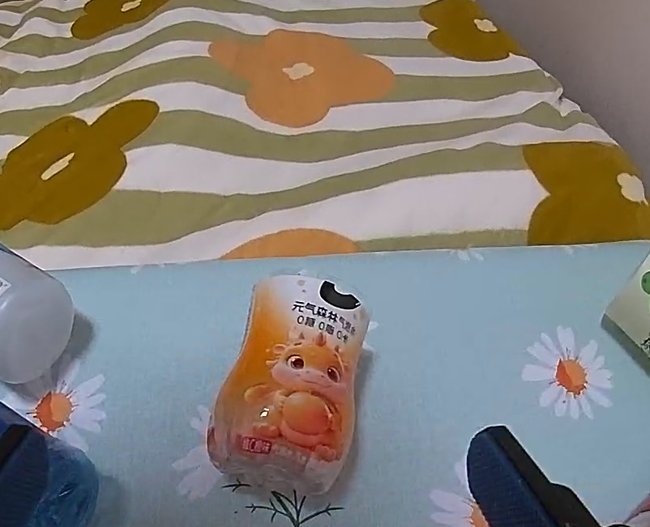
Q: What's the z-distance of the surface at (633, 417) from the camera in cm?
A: 24.7
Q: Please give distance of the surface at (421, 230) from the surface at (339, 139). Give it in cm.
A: 25.6
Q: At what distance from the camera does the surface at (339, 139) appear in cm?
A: 67.1
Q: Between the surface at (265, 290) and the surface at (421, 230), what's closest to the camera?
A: surface at (265, 290)
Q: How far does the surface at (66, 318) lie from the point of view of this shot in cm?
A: 23.6
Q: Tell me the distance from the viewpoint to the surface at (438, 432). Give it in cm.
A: 23.8
